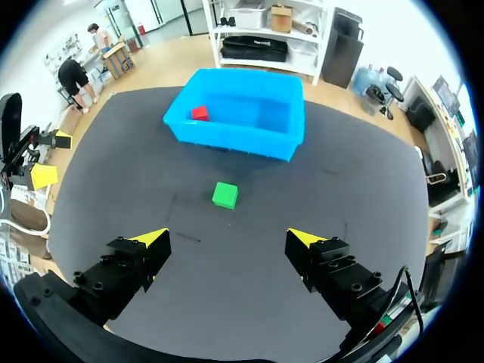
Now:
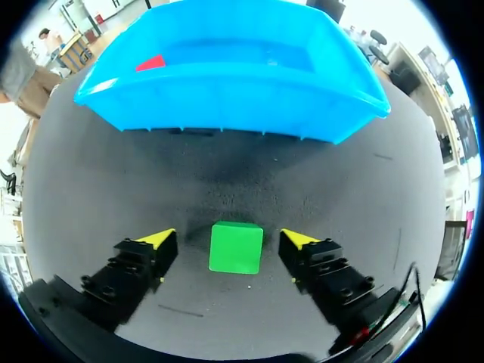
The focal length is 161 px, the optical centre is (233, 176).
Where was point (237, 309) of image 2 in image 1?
[220, 238]
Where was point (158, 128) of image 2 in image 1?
[200, 144]
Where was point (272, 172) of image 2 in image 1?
[249, 171]
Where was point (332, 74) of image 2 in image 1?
[293, 123]
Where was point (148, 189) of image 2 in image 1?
[191, 171]
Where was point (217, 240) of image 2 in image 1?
[218, 188]
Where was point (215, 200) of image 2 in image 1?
[221, 179]
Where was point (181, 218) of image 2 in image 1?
[204, 185]
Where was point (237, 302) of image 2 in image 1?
[220, 233]
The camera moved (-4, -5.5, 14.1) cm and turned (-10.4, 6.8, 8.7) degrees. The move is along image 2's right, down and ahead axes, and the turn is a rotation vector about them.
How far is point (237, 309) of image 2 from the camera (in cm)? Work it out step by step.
Match in image 1: (220, 238)
Lens distortion: too large to triangulate
Depth by eye ≈ 10.0 cm
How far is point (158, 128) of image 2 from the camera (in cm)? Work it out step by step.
Match in image 1: (200, 144)
Lens distortion: too large to triangulate
Depth by eye ≈ 12.9 cm
